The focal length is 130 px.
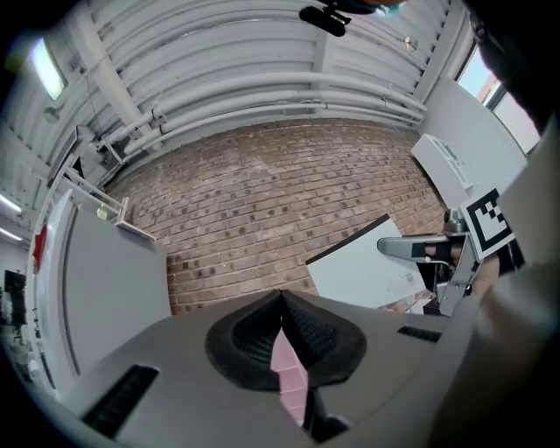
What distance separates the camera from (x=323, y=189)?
0.809 metres

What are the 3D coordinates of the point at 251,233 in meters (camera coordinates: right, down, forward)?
(-0.154, 0.048, 0.702)

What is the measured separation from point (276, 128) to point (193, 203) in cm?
98.7

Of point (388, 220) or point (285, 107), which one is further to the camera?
point (285, 107)

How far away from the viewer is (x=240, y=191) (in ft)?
2.638

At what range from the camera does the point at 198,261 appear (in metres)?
0.644

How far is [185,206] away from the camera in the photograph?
2.536ft

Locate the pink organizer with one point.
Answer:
(290, 379)

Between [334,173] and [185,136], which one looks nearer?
[334,173]

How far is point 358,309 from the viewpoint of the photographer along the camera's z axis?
6.6 centimetres

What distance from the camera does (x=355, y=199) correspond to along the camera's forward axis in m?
0.783

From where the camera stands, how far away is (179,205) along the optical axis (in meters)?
0.776

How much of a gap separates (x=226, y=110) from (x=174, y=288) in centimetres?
136.7

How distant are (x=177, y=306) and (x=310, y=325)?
2.799 feet

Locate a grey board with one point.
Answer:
(106, 288)

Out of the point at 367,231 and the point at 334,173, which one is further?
the point at 334,173

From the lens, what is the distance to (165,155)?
1.010m

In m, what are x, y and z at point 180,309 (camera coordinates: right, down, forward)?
(-0.541, 0.464, 0.544)

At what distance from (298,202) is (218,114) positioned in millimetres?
1045
